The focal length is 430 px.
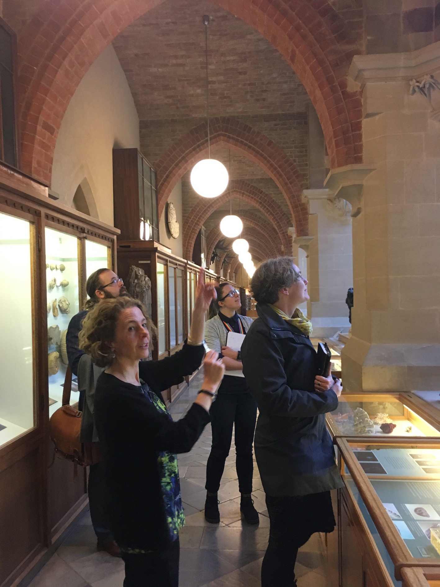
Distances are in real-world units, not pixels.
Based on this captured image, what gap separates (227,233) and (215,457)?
7.21m

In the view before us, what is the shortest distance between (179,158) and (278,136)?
2378mm

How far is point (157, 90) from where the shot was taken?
28.2 feet

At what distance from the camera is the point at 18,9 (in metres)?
4.76

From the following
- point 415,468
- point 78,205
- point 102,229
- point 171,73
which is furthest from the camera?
point 171,73

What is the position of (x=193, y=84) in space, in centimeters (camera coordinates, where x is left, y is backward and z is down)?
(53, -840, -412)

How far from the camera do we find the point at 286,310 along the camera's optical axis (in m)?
1.83

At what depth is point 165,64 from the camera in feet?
25.6

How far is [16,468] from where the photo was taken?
7.50 ft

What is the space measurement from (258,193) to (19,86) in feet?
34.8

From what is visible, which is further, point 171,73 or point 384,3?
point 171,73

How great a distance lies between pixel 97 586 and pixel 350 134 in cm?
417

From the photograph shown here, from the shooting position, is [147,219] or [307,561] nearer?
[307,561]

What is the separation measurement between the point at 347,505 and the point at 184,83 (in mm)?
8388

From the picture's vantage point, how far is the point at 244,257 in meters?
15.5

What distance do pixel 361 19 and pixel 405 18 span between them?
80 centimetres

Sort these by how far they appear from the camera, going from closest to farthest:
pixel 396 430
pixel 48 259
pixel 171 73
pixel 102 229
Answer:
pixel 396 430 → pixel 48 259 → pixel 102 229 → pixel 171 73

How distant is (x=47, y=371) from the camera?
2609 millimetres

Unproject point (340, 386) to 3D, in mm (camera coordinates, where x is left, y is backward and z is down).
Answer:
(-515, -1815, 399)

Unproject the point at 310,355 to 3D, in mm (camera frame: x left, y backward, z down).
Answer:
(-366, -1723, 250)

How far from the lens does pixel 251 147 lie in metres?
9.88

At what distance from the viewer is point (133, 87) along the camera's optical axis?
8.52 m

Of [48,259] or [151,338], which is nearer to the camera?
[151,338]
